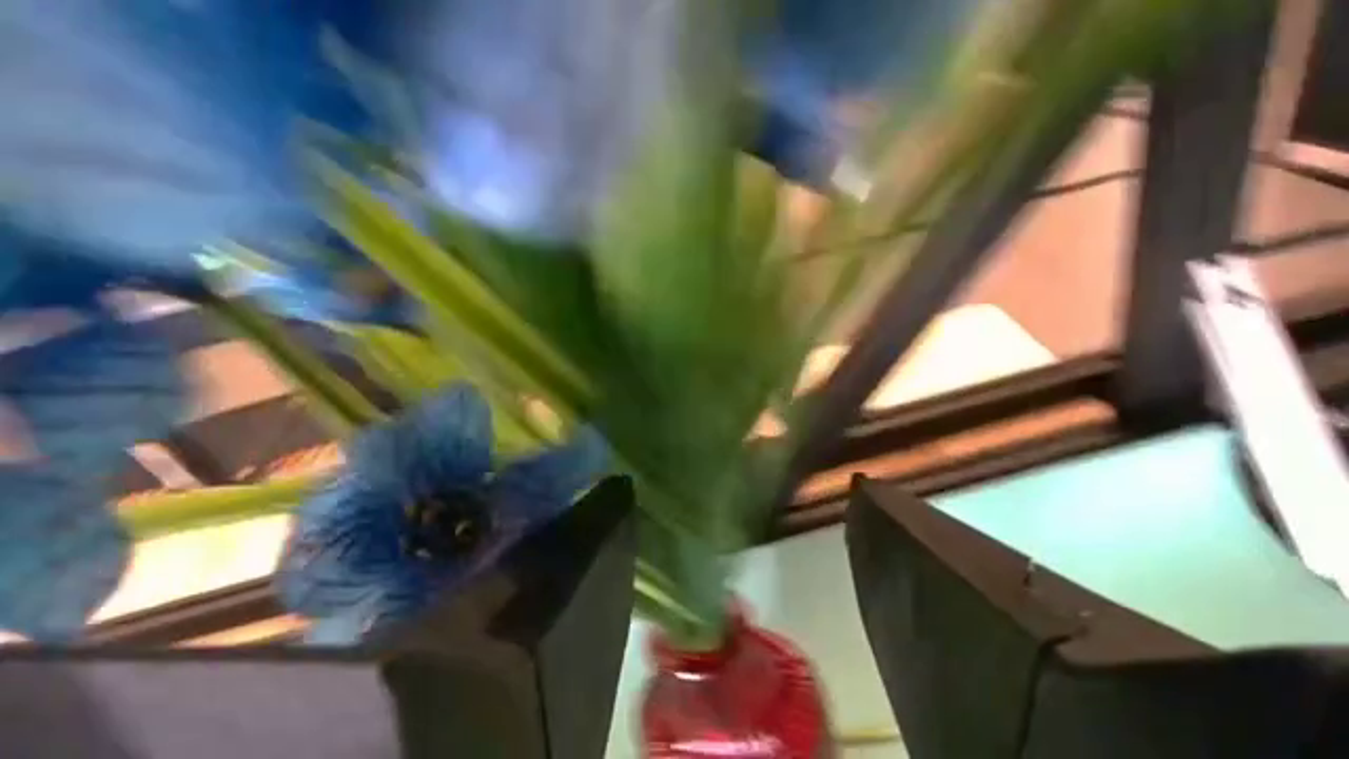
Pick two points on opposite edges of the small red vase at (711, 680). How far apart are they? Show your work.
Actual size ≈ 4.8 cm
Edges: (652, 680), (814, 680)
Size in the image = 814 − 652 = 162 px
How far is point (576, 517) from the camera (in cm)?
8.8
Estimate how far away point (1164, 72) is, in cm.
25.9
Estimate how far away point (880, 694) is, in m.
0.277
